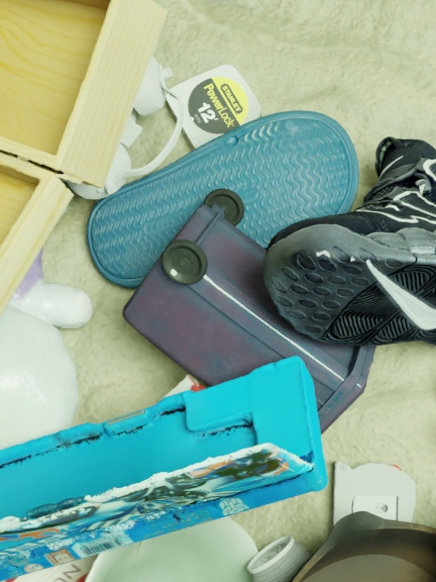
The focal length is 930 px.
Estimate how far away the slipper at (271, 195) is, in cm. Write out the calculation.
Edge pixels: (90, 255), (352, 142)
Real size across the view ≈ 21.4 cm
Apparent size = √((352 − 90)² + (255 − 142)²) = 285 px
Distance = focal length × real size / apparent size = 930 × 21.4 / 285 = 69.8 cm
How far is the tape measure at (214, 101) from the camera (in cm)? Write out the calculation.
Edge pixels: (178, 119), (248, 84)
Real size across the view ≈ 6.2 cm
Apparent size = √((248 − 178)² + (119 − 84)²) = 78 px
Distance = focal length × real size / apparent size = 930 × 6.2 / 78 = 73.9 cm
